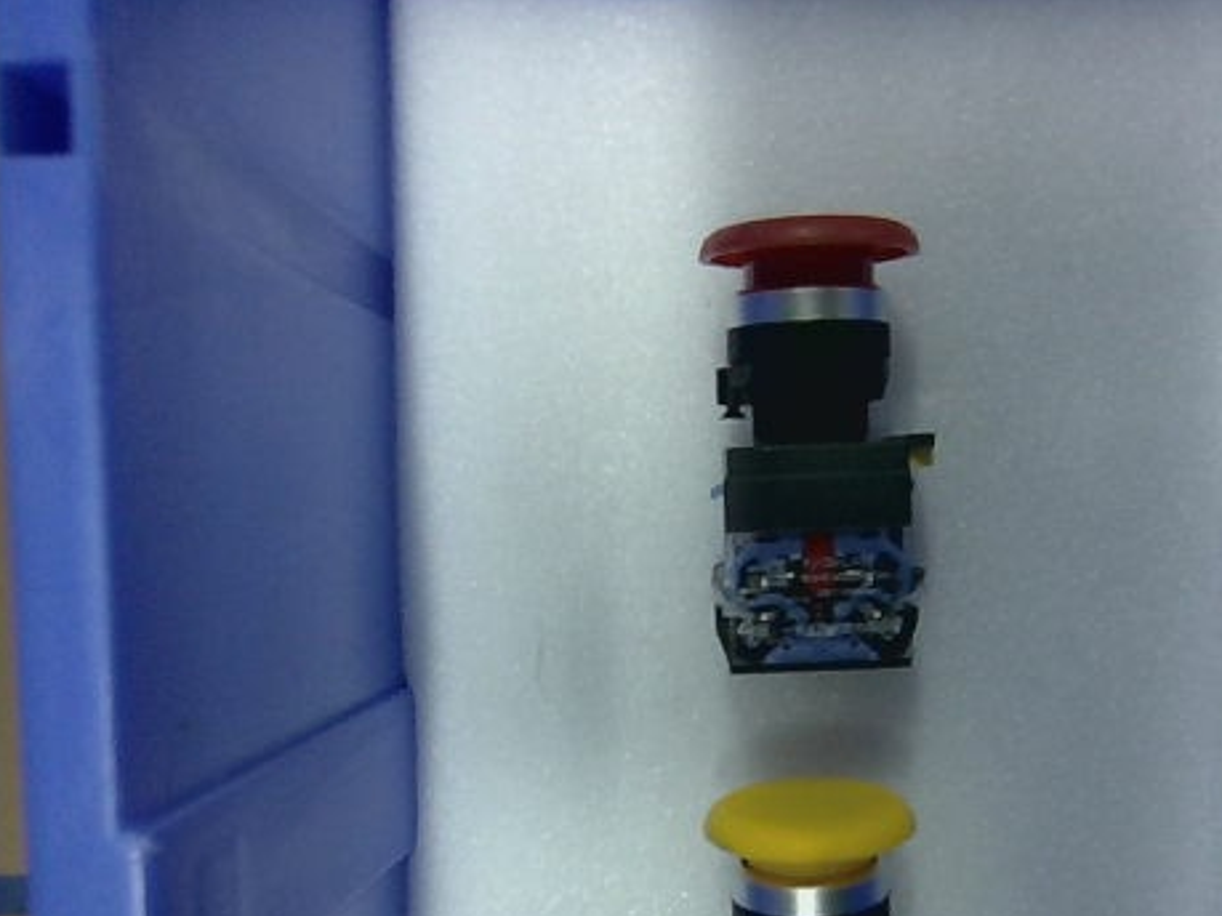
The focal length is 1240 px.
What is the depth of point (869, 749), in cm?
25.4
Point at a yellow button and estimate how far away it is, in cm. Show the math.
Pixel: (802, 832)
Endpoints: (706, 830), (911, 830)
Span in pixels = 911 - 706 = 205 px
Real span ≈ 3.7 cm
Depth = focal length * real span / span in pixels = 1240 * 3.7 / 205 = 22.4 cm
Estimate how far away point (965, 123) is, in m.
0.235
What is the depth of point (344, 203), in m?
0.218
